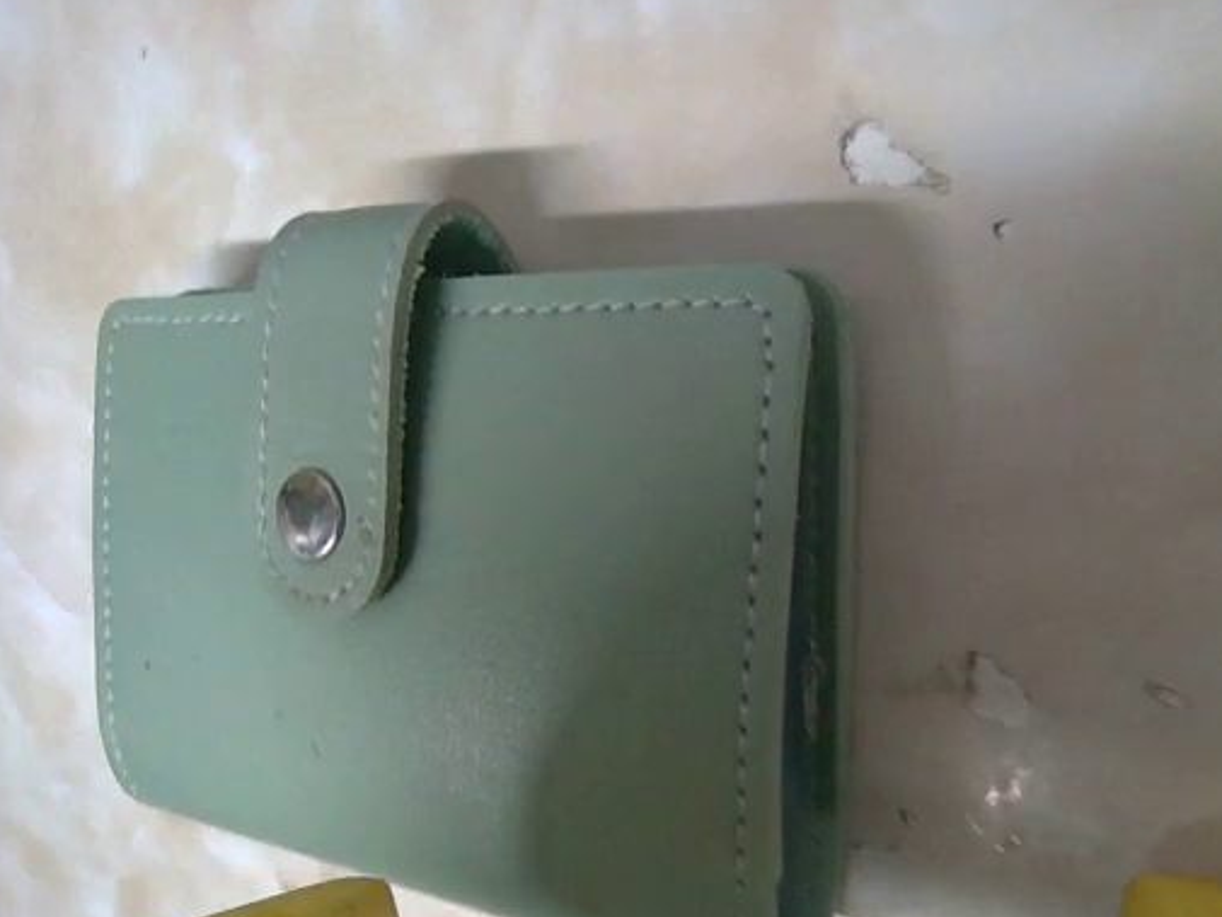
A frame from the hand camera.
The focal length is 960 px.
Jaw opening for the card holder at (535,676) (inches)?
2.8 inches
